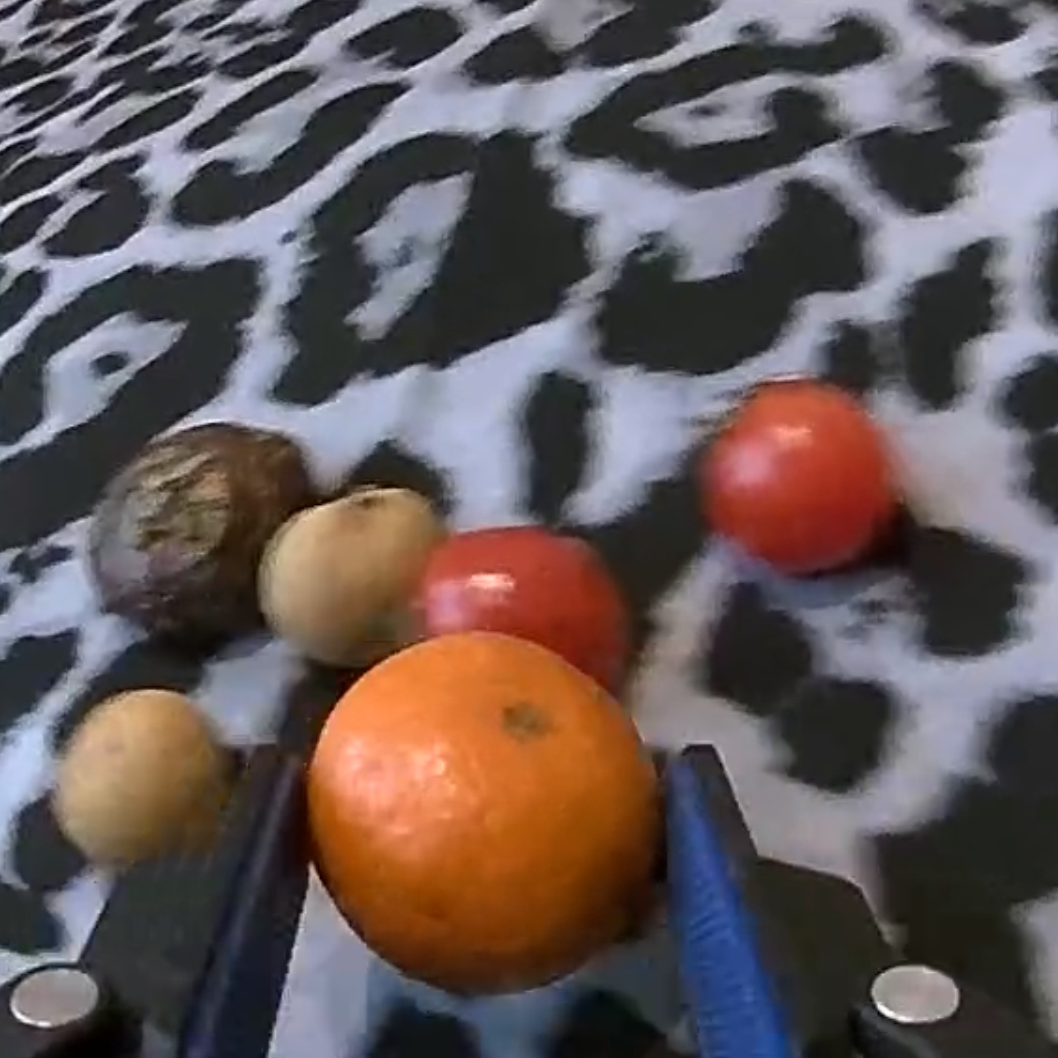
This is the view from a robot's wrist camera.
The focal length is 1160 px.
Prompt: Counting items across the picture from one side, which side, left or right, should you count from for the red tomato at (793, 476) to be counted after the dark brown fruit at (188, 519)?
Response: left

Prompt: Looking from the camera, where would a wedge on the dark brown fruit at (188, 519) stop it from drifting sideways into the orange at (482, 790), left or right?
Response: right

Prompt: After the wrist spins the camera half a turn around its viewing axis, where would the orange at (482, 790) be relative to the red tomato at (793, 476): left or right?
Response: right

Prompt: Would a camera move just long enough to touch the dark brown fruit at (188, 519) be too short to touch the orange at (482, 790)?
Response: no

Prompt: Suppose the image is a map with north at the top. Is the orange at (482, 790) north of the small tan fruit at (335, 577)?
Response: no

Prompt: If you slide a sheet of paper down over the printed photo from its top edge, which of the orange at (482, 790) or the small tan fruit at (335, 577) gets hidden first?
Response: the small tan fruit

